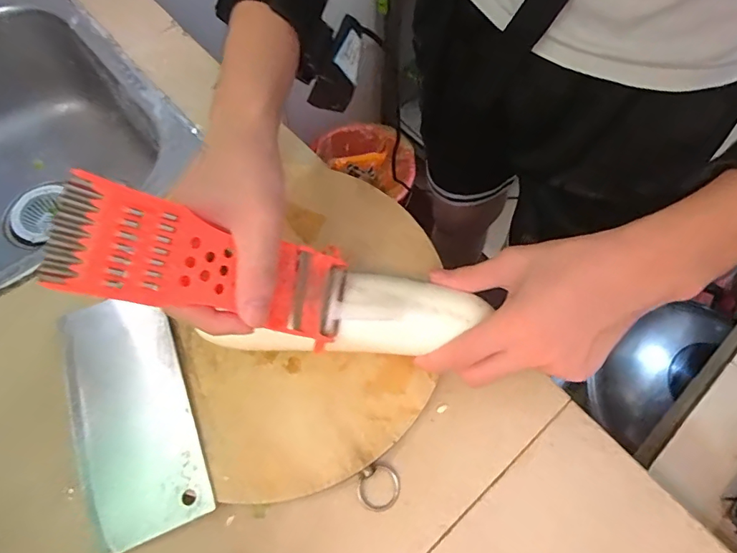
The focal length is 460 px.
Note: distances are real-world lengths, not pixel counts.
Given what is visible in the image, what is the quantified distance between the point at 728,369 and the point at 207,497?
0.52m

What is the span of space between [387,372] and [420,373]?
0.03m

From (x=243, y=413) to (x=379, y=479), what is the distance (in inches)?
4.29

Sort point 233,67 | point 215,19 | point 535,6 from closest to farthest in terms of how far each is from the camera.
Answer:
point 233,67, point 535,6, point 215,19

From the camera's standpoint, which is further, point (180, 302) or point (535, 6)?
point (535, 6)

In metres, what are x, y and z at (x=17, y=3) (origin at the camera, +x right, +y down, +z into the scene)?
(-0.441, -0.343, 0.578)

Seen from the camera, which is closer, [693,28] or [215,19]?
[693,28]

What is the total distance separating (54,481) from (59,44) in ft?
2.10

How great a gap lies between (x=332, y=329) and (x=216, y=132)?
145 millimetres

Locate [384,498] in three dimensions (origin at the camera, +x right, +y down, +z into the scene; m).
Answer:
(0.011, 0.157, 0.321)

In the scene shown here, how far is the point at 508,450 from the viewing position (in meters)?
0.34

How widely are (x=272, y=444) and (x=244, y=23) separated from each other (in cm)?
28.4

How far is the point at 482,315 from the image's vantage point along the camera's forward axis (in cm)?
31.6

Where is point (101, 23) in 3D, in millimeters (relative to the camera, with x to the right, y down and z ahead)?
(-325, -307, 559)

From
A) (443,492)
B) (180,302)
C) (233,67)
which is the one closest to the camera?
(180,302)

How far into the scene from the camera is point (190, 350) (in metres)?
0.36

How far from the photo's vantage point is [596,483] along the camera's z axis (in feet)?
1.07

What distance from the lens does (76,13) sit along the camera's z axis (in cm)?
56.3

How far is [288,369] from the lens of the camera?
0.35 meters

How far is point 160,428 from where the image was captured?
1.076ft

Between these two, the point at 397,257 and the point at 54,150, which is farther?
the point at 54,150

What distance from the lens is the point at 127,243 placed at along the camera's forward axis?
0.23 meters

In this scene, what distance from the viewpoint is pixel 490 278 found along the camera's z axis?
0.32 m
